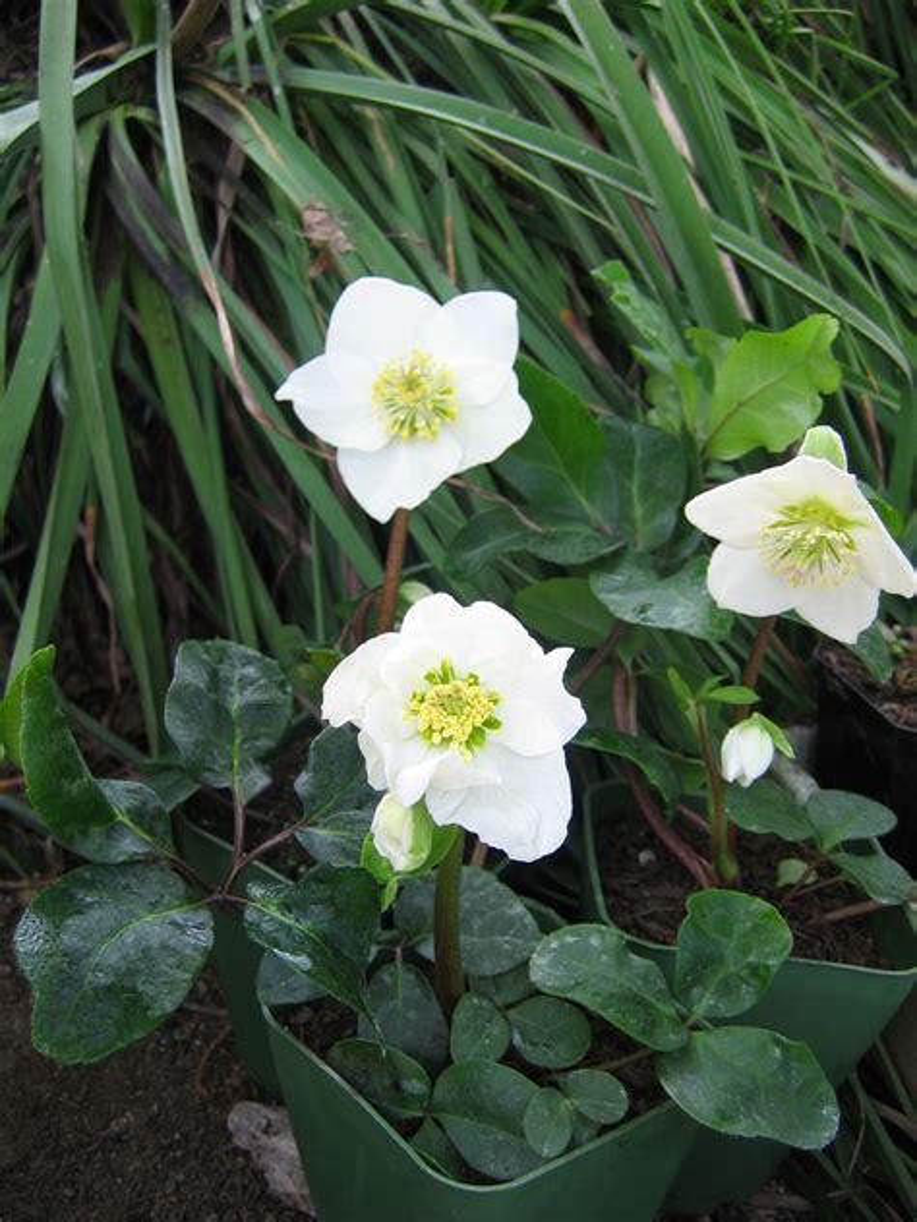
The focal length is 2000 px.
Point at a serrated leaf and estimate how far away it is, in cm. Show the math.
Position in the image: (111, 956)
Edges: (35, 1047), (177, 874)
Apparent size = sqrt((177 - 35)^2 + (1047 - 874)^2) = 224 px
Physical size ≈ 6.1 cm
Distance from the camera = focal length * physical size / apparent size = 2000 * 6.1 / 224 = 54.5 cm
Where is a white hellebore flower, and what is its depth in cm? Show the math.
Position in the image: (465, 722)
Edges: (382, 637), (565, 834)
Apparent size = sqrt((565 - 382)^2 + (834 - 637)^2) = 269 px
Physical size ≈ 7.0 cm
Distance from the camera = focal length * physical size / apparent size = 2000 * 7.0 / 269 = 52.0 cm
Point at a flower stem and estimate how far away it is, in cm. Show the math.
Position in the image: (449, 929)
Edges: (447, 1018), (459, 830)
Apparent size = sqrt((459 - 447)^2 + (1018 - 830)^2) = 188 px
Physical size ≈ 5.6 cm
Distance from the camera = focal length * physical size / apparent size = 2000 * 5.6 / 188 = 59.6 cm
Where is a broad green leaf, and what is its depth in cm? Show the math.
Position in the image: (76, 787)
Edges: (22, 671), (136, 859)
Apparent size = sqrt((136 - 22)^2 + (859 - 671)^2) = 220 px
Physical size ≈ 6.1 cm
Distance from the camera = focal length * physical size / apparent size = 2000 * 6.1 / 220 = 55.5 cm
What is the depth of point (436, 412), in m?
0.603
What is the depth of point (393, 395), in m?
0.601
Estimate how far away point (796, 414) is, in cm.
65.3
